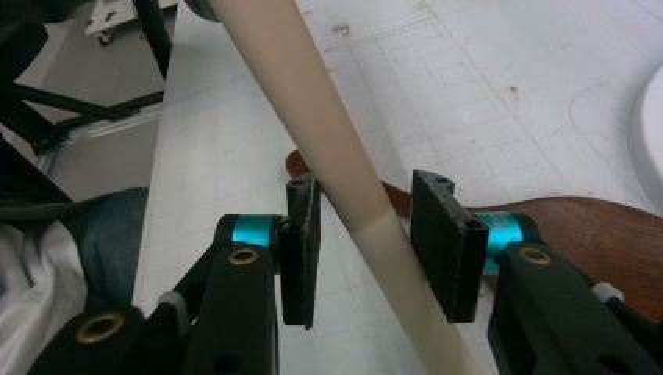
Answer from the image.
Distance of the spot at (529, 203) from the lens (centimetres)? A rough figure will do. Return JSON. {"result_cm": 16}
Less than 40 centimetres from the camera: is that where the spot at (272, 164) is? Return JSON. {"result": true}
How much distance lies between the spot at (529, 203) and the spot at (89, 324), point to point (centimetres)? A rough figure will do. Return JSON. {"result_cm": 17}
